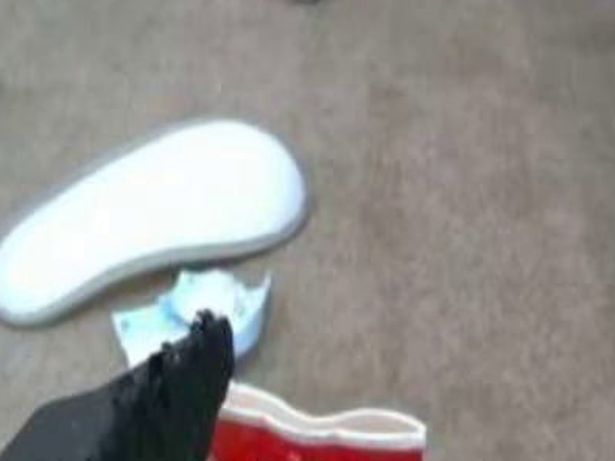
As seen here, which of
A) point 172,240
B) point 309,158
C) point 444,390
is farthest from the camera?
point 309,158

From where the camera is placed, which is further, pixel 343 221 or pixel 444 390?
pixel 343 221

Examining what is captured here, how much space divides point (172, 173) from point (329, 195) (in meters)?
0.15

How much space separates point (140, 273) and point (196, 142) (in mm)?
106

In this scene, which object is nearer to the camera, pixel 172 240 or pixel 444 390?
pixel 444 390

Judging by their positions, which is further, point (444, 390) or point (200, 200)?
point (200, 200)

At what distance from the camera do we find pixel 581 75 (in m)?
0.92

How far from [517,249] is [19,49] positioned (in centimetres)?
68.2

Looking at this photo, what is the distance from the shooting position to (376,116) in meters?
0.88

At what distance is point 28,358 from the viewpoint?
2.062 feet

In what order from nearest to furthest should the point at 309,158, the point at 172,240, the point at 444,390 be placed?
the point at 444,390, the point at 172,240, the point at 309,158

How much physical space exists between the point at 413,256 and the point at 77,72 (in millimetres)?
504

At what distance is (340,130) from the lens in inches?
33.84

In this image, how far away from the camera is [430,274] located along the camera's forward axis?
66.1 centimetres

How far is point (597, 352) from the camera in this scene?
1.859 feet

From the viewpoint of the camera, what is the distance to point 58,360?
625mm

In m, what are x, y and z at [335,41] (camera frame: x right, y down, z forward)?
(0.042, -0.183, 1.032)

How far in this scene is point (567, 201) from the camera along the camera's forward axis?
723mm

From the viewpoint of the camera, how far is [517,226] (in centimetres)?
70.0

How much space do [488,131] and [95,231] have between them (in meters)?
0.41

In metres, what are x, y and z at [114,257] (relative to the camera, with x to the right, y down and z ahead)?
(-0.149, 0.019, 0.665)

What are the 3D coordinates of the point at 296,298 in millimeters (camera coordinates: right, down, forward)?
(-7, 43, 654)

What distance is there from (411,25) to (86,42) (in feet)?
1.35
